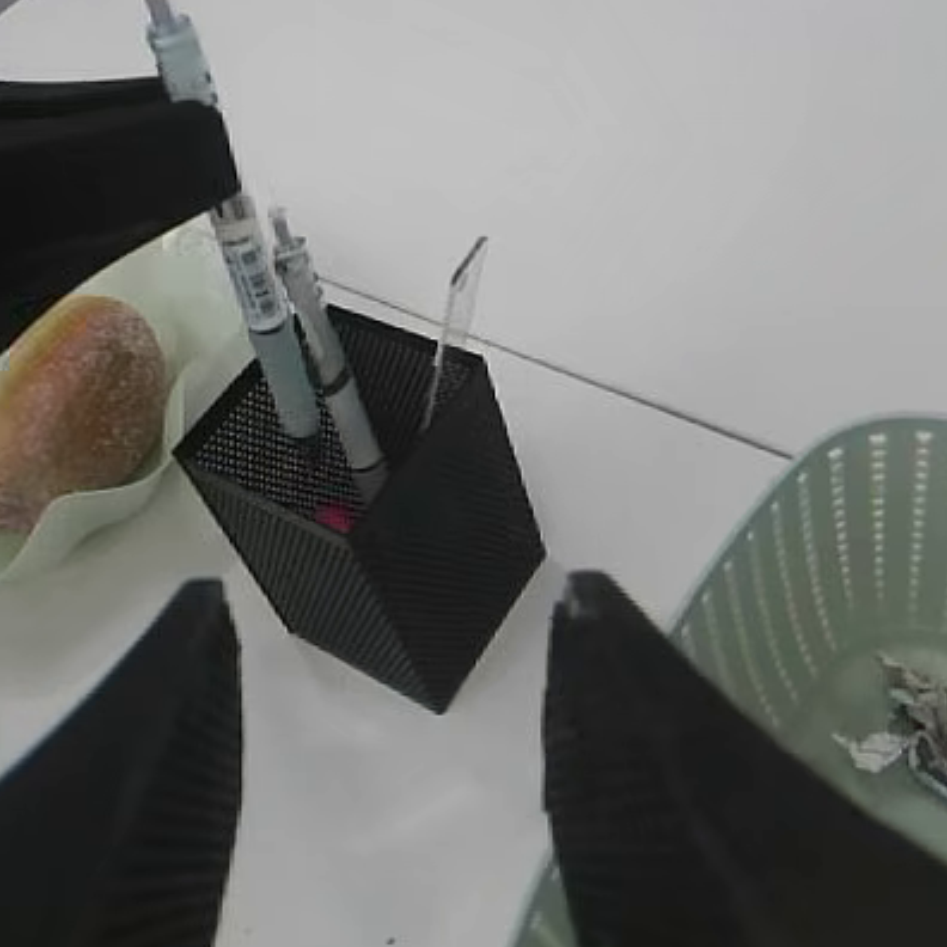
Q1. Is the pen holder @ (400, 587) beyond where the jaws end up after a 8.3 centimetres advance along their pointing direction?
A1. Yes

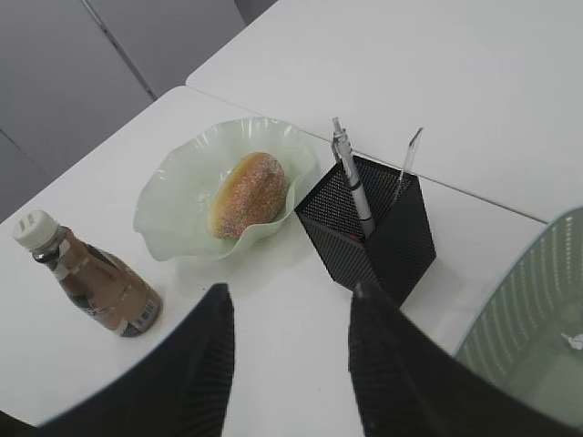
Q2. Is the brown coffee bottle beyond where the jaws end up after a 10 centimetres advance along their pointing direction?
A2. Yes

